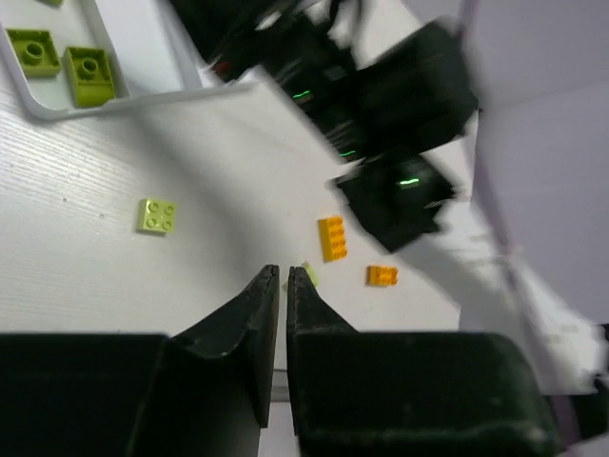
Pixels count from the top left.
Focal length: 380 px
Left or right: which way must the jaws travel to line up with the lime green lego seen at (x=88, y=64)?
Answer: left
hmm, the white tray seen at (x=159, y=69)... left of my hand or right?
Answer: left
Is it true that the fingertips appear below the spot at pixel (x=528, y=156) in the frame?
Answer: yes
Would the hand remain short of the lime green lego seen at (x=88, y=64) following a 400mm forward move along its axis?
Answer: no
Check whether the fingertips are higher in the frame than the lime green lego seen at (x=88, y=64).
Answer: no
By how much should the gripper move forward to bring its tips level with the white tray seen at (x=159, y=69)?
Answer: about 306mm
